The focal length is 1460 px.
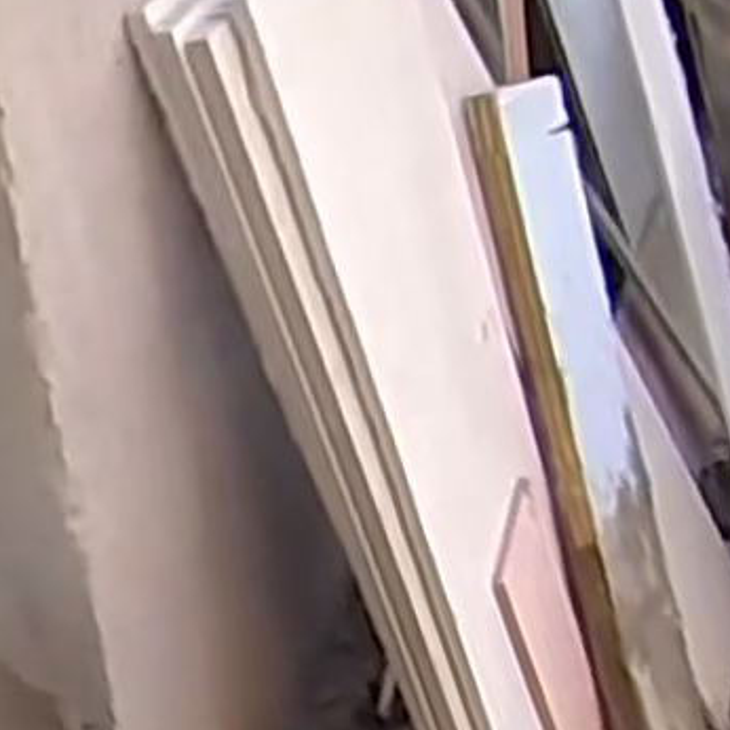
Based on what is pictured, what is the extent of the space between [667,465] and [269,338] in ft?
1.221

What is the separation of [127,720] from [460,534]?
7.63 inches

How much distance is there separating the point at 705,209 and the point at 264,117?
1.661ft

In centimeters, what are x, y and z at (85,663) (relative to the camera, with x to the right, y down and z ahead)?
(-10.9, 11.7, 57.6)

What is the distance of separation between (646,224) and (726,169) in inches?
4.47

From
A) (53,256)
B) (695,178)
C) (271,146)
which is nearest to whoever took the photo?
(53,256)

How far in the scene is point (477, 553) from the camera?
0.715 metres

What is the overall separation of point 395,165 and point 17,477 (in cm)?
21.6

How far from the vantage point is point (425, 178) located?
0.659 meters

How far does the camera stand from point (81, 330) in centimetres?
50.5

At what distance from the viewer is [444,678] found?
640 mm

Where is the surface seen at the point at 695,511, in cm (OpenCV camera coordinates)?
(20.9, 9.3, 91.3)

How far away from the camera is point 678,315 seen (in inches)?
41.27

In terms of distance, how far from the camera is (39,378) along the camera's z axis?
48.9cm

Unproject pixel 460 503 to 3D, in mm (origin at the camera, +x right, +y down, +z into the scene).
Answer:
(47, 67, 707)

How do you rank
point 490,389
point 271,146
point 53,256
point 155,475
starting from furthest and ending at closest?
point 490,389 > point 155,475 > point 271,146 > point 53,256

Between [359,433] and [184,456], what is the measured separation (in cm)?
8.2

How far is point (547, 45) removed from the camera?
988mm

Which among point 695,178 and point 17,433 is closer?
point 17,433

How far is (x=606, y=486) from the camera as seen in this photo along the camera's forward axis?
2.613 ft

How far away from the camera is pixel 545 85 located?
795 mm

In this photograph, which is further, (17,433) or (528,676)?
(528,676)

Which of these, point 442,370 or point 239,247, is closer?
point 239,247
